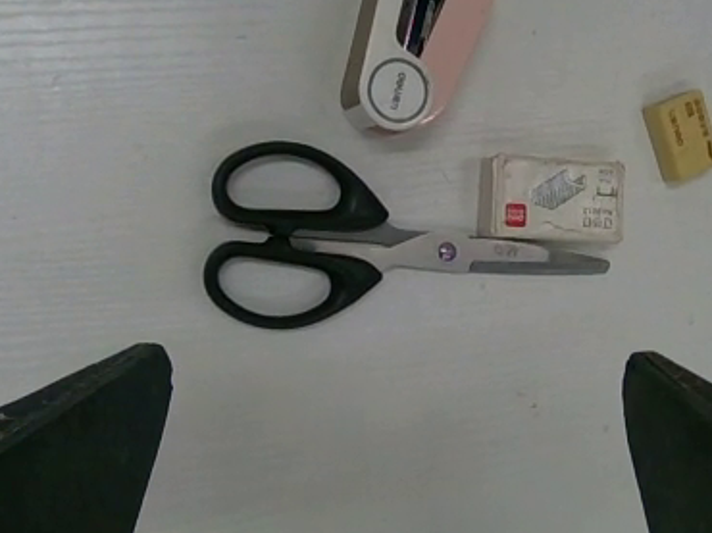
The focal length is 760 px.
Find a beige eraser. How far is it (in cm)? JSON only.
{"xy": [682, 131], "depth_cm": 29.7}
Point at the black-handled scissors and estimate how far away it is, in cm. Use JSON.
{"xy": [347, 241], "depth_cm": 26.7}
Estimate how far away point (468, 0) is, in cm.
25.4
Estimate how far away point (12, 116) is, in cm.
23.4
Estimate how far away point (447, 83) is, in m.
0.254
